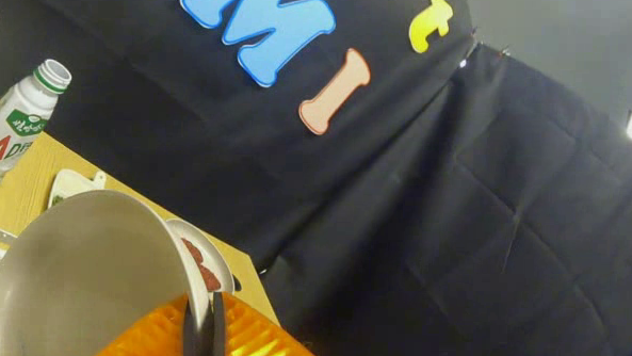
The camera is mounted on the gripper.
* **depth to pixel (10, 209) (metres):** 0.278
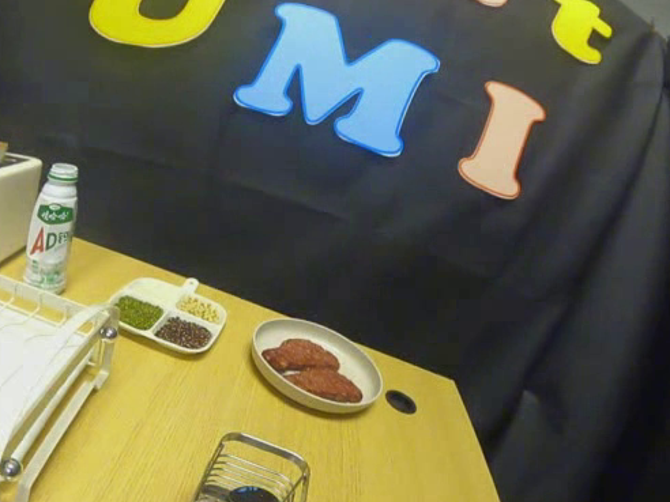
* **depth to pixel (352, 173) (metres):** 0.884
